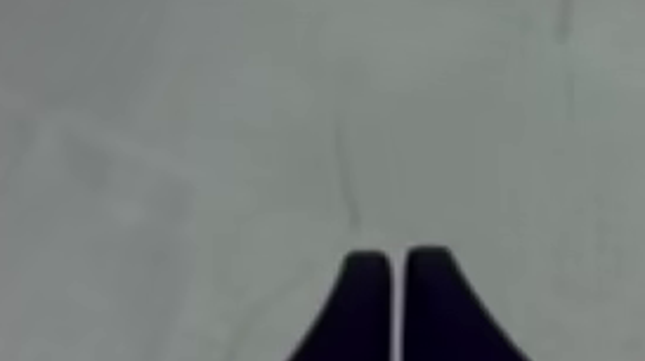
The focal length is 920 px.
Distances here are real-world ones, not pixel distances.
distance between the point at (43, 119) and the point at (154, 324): 11.1 centimetres
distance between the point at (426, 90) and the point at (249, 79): 8.7 centimetres
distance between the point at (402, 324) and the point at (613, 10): 46.2 centimetres
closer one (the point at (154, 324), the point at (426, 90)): The point at (154, 324)
